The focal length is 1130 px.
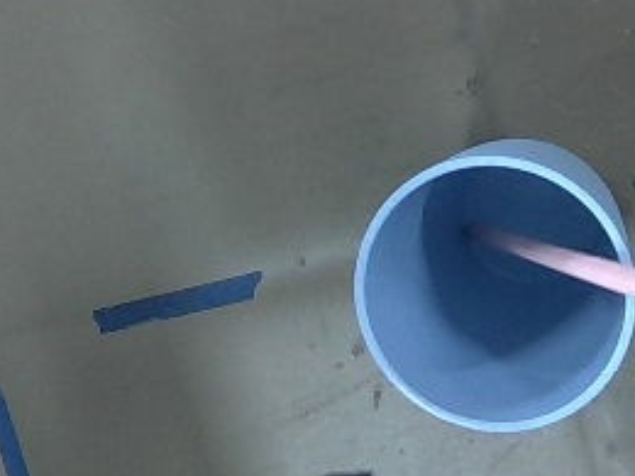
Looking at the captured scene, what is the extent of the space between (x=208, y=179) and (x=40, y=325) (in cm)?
9.8

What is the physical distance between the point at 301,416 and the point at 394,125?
0.403ft

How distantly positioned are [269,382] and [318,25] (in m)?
0.14

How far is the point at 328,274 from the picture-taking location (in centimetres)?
44.0

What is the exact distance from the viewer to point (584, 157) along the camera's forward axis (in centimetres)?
39.8

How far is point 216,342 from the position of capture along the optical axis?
18.19 inches

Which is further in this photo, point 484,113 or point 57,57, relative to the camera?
point 57,57

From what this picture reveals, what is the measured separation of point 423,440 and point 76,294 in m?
0.15

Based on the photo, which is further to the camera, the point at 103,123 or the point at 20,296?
the point at 20,296

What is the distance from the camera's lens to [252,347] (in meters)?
0.46

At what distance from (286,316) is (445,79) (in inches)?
4.46

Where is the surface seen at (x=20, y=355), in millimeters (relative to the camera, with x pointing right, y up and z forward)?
(-120, -47, 491)

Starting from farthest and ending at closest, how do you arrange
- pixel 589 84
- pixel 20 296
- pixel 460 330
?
pixel 20 296 > pixel 589 84 > pixel 460 330

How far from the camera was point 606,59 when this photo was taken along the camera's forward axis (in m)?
0.39

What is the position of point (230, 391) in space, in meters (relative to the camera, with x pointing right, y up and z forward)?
(-0.033, -0.060, 0.465)

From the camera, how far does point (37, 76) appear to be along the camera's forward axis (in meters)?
0.46

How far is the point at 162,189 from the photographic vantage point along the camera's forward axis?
453mm

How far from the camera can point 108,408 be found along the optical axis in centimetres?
48.4

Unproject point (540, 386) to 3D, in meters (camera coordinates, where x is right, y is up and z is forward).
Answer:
(0.066, -0.044, 0.335)

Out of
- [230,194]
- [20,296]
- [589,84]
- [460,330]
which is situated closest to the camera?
[460,330]

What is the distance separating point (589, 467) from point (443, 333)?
0.11 meters

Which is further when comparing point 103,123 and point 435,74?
point 103,123

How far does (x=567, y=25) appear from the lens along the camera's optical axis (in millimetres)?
388
